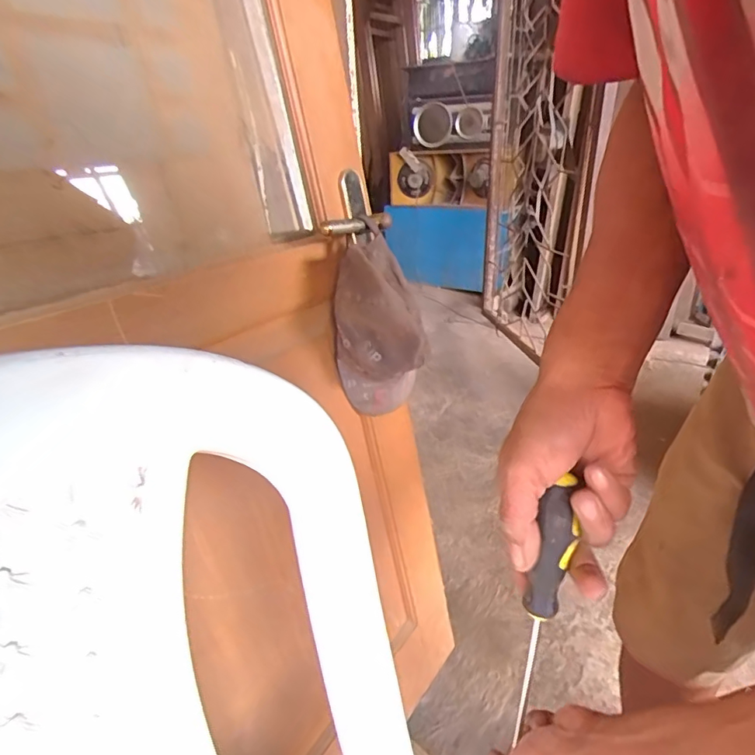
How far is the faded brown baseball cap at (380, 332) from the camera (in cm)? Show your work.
Edge pixels: (374, 223), (381, 415)
True size ≈ 26.5 cm
Size in the image = sqrt((381 - 374)^2 + (415 - 223)^2) = 192 px
Focal length ≈ 500 px
Depth = focal length * true size / size in the image = 500 * 26.5 / 192 = 69.0 cm
